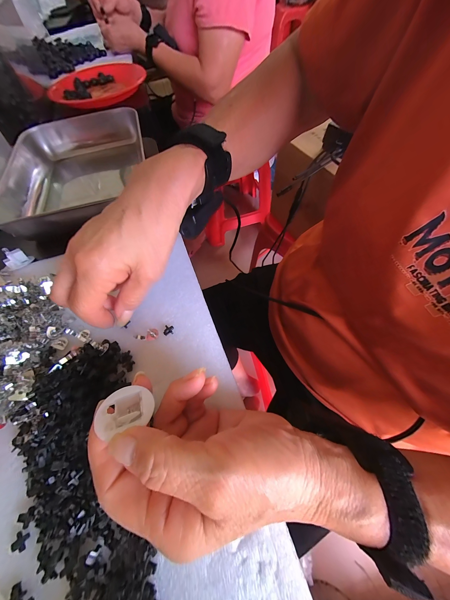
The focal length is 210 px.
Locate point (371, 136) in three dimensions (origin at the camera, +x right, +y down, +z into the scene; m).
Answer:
(0.131, -0.147, 0.186)

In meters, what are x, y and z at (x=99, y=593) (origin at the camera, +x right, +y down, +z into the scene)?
(-0.075, 0.175, 0.124)

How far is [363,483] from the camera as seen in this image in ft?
0.378

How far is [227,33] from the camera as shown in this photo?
52.5cm

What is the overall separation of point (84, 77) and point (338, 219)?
77.4cm

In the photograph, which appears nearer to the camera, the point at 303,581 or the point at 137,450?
the point at 137,450

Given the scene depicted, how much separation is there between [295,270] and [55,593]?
1.105 feet

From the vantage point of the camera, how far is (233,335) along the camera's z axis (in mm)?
491

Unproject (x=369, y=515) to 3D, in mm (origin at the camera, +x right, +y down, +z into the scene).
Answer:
(74, 110, 106)

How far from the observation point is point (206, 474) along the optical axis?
93 millimetres

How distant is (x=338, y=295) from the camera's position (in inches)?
8.98

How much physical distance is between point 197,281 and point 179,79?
715 mm

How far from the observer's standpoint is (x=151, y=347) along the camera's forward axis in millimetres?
197

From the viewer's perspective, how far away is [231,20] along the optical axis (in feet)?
1.703

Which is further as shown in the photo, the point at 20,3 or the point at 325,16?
the point at 20,3

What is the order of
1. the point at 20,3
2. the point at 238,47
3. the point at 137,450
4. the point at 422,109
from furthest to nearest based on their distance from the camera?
1. the point at 20,3
2. the point at 238,47
3. the point at 422,109
4. the point at 137,450

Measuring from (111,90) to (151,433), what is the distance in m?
0.798

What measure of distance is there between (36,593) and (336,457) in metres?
0.199

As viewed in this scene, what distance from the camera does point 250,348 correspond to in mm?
478

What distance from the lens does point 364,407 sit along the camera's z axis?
0.761 feet

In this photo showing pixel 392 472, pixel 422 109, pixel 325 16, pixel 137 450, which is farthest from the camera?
pixel 325 16

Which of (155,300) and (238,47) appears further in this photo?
(238,47)

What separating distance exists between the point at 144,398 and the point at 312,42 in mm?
325
